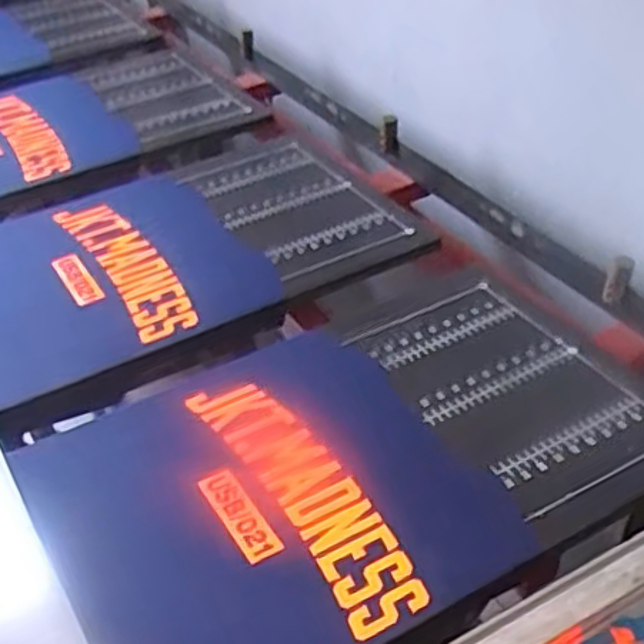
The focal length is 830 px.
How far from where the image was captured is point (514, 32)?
3.690ft

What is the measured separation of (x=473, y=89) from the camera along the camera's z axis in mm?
1262

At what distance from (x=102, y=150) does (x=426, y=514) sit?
36.60 inches

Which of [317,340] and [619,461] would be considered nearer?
[619,461]

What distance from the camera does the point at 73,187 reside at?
1.254m

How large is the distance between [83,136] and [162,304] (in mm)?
547

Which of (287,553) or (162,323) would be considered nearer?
(287,553)

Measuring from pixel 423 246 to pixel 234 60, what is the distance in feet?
2.133

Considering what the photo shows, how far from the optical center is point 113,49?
169.7 centimetres

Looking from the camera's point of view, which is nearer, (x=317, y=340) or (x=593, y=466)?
(x=593, y=466)

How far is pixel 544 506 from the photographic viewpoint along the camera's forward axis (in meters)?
0.729

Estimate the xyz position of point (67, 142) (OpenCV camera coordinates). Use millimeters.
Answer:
(-418, -288, 1440)

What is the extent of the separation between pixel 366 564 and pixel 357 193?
630 mm

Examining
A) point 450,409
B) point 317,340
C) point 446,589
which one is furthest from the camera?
point 317,340

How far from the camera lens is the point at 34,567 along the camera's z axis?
7.337 ft

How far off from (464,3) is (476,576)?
0.841 metres

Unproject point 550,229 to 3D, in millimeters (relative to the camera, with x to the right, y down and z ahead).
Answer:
(323, -126, 1186)

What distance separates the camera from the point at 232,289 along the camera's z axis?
3.391ft

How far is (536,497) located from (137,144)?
935 millimetres

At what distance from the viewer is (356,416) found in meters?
0.849

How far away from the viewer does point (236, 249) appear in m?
1.096

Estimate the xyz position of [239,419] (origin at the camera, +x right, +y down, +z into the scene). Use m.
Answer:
(-0.087, 0.105, 0.868)

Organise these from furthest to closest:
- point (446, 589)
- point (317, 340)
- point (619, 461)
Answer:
1. point (317, 340)
2. point (619, 461)
3. point (446, 589)
